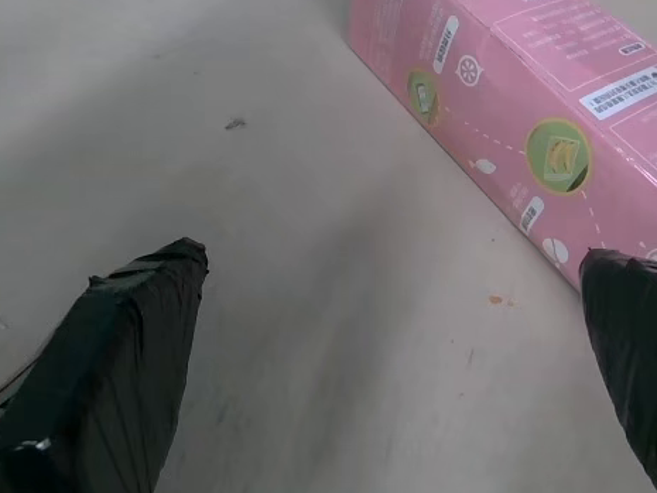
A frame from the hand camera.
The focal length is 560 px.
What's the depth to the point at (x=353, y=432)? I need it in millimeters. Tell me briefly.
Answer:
The point at (x=353, y=432) sits about 148 mm away.
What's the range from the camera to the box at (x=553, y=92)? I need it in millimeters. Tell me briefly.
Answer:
158 mm.
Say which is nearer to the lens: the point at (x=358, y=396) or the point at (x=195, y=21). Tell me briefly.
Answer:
The point at (x=358, y=396), I think.
